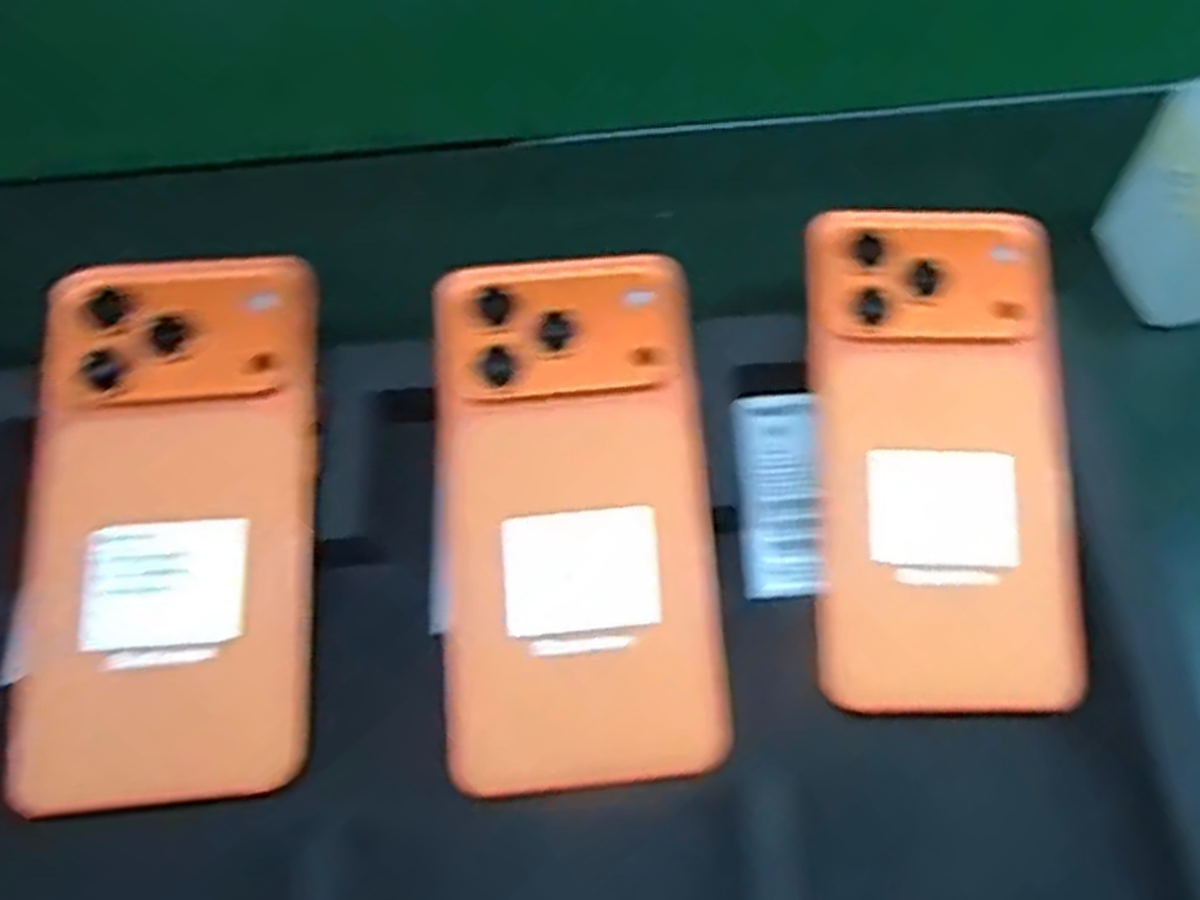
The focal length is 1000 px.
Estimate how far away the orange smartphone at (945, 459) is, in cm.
31.8
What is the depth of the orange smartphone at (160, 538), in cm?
29.8
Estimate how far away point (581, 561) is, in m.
0.30
